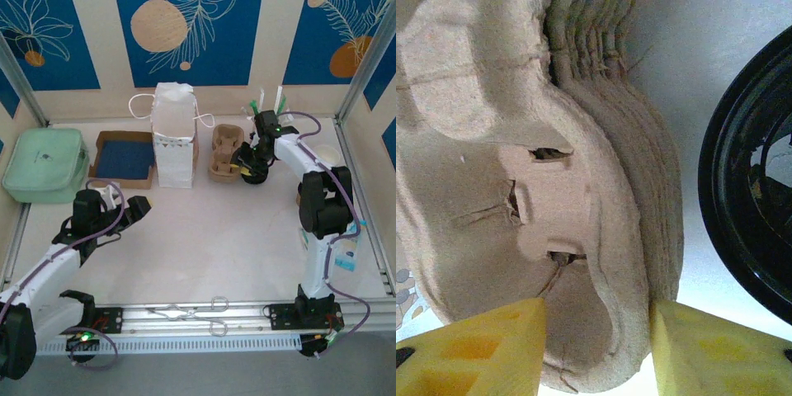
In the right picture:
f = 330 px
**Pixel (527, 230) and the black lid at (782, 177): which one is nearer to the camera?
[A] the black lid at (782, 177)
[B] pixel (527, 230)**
[A] the black lid at (782, 177)

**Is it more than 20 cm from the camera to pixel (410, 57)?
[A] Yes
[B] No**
[B] No

